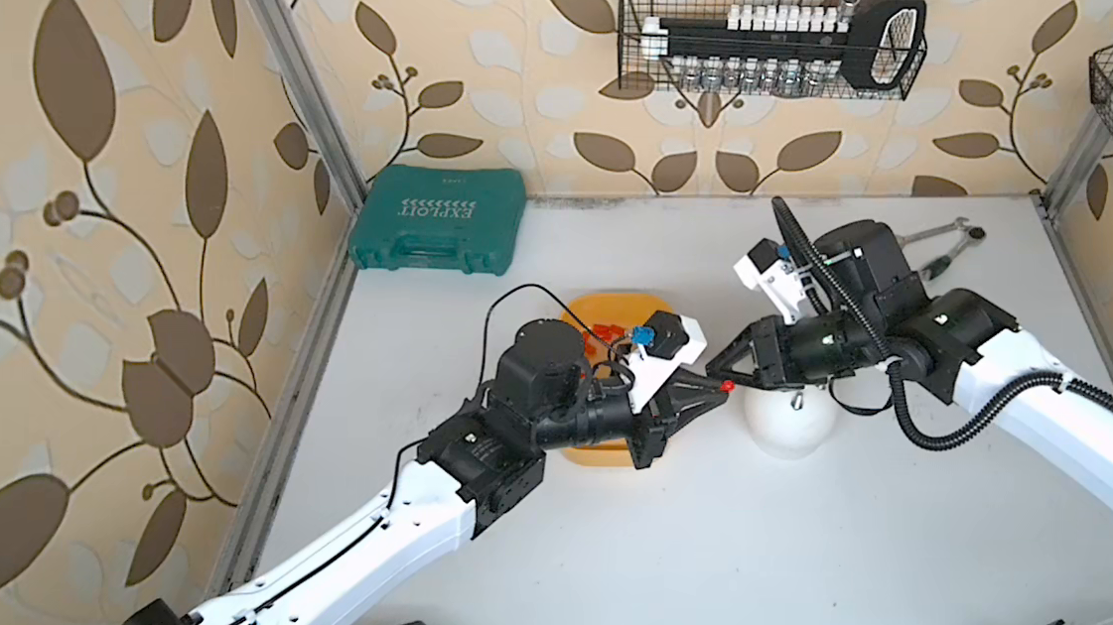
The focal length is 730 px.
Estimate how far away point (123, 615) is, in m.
0.747
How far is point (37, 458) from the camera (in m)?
0.648
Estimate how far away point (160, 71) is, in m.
0.797
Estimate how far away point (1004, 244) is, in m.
1.170
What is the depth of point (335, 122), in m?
1.146
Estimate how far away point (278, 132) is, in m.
1.046
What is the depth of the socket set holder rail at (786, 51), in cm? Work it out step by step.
Endpoints: (782, 5), (791, 97)
Actual size: about 11.4 cm
Size in pixels = sqrt((791 - 782)^2 + (97 - 5)^2) = 92 px
Depth = focal length * actual size / size in pixels = 730 * 11.4 / 92 = 90.5 cm
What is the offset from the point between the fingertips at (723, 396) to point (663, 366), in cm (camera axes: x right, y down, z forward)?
-5.8, -4.0, -8.9
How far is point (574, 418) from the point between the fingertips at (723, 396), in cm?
15.8
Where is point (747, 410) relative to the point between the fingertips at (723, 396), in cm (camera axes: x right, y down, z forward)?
4.7, 5.3, 20.8
